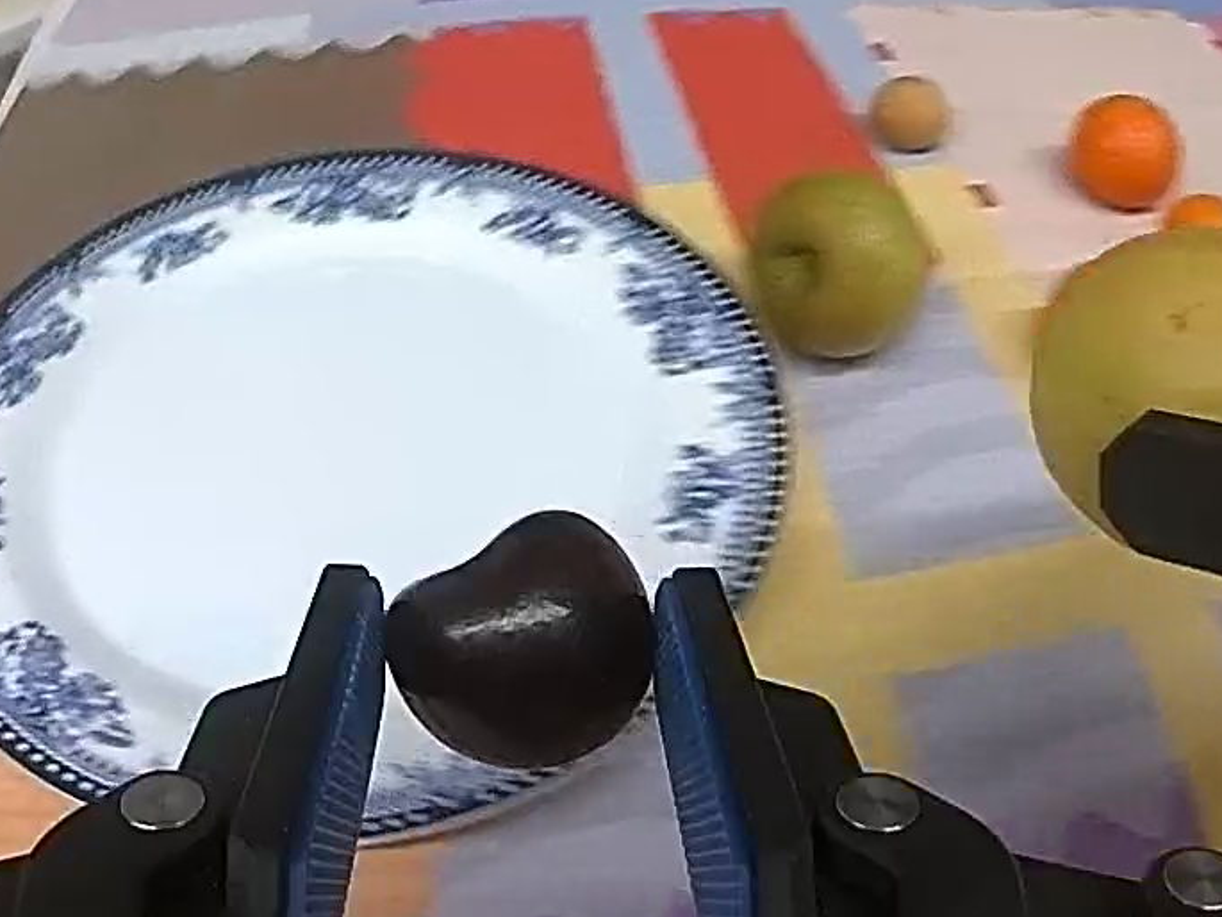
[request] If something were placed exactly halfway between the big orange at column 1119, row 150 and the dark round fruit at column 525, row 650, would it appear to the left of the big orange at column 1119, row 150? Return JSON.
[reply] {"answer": "yes"}
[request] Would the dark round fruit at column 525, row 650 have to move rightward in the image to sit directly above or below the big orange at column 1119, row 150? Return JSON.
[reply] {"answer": "yes"}
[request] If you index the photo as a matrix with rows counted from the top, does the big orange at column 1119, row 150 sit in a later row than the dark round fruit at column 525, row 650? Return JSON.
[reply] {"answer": "no"}
